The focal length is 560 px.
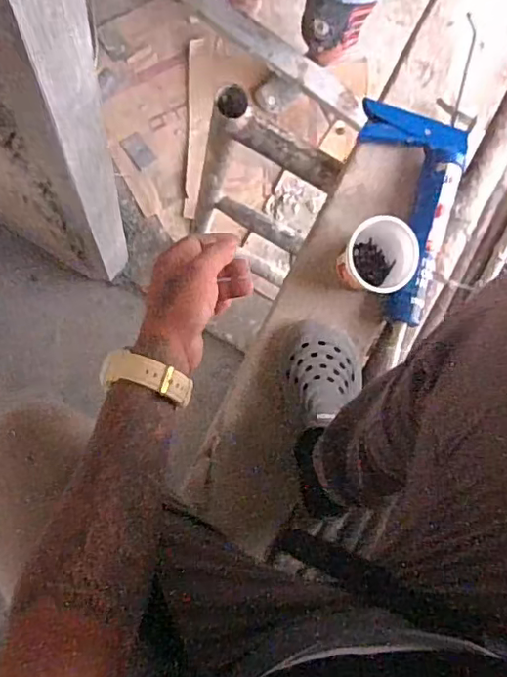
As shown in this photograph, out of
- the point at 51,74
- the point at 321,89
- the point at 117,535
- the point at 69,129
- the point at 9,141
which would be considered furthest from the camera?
the point at 321,89

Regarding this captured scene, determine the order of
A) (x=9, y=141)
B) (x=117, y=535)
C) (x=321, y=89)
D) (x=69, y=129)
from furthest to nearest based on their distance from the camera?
(x=321, y=89) → (x=9, y=141) → (x=69, y=129) → (x=117, y=535)

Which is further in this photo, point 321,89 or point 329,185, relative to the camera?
point 321,89

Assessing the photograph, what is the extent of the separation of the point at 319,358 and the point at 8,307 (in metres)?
1.623

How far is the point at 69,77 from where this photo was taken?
0.762 metres

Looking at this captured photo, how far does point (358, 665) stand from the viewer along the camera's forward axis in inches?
16.31

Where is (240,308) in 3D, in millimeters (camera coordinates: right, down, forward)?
(-49, -103, 2135)

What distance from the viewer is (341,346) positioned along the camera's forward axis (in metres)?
0.784

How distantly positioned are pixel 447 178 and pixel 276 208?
1363 mm

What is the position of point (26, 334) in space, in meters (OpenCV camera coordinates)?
(-0.858, -0.008, 2.110)

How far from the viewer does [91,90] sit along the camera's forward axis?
2.772ft

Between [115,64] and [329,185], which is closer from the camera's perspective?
[329,185]

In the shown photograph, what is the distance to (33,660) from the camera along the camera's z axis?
1.129 feet

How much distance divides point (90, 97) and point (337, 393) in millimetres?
550

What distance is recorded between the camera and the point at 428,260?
80.6cm

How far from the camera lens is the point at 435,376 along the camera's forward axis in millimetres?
404

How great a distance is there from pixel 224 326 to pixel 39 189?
1.068 meters

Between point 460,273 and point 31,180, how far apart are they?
2.583 feet

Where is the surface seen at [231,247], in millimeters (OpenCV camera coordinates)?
(-21, -80, 531)

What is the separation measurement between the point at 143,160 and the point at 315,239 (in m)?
1.401

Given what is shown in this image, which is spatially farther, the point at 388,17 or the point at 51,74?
the point at 388,17

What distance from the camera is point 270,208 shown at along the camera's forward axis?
2.135m

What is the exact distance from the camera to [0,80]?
814 mm
